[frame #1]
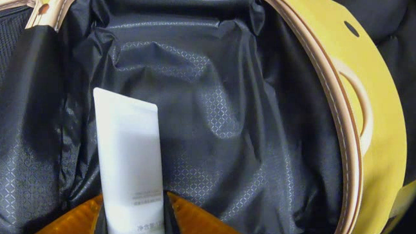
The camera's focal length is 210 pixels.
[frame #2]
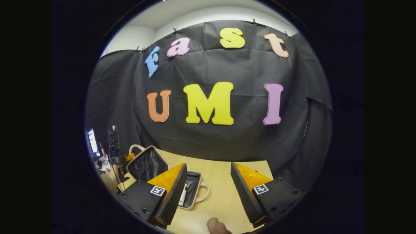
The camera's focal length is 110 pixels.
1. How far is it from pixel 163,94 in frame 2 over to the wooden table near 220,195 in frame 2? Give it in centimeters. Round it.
98
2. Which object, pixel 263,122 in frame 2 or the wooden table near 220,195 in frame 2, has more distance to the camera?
pixel 263,122 in frame 2
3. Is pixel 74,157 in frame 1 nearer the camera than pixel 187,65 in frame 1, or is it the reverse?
pixel 74,157 in frame 1
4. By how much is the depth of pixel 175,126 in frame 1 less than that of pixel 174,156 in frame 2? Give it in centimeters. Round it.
81
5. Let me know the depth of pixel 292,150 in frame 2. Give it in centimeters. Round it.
66
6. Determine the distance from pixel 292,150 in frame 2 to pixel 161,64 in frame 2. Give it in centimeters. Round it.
146
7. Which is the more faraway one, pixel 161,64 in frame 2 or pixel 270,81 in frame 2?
pixel 161,64 in frame 2
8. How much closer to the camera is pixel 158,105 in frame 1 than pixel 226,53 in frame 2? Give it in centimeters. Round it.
42
